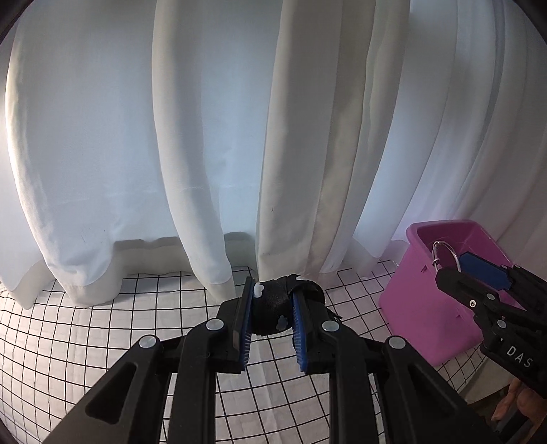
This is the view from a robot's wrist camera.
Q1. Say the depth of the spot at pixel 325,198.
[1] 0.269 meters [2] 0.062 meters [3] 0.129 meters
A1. [1] 0.269 meters

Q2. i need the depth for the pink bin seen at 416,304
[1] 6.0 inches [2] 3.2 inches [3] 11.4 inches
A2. [3] 11.4 inches

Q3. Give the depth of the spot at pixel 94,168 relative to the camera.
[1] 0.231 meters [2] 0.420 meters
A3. [1] 0.231 meters

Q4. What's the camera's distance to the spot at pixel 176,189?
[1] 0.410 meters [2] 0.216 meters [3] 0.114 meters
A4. [2] 0.216 meters

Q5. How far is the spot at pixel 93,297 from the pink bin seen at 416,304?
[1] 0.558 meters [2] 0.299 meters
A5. [1] 0.558 meters

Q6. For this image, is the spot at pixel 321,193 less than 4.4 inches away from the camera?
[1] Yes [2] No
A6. [2] No

